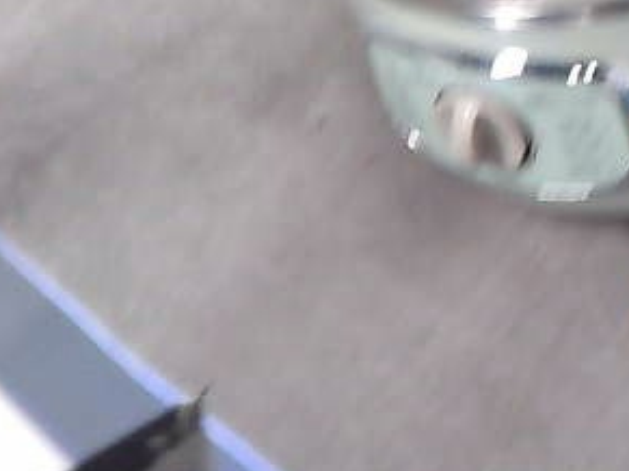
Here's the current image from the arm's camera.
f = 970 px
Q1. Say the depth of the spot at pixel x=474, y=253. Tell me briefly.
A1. Around 0.433 m.

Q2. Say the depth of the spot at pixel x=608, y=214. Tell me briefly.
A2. Around 0.387 m.

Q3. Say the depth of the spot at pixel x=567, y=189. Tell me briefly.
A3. Around 0.357 m.

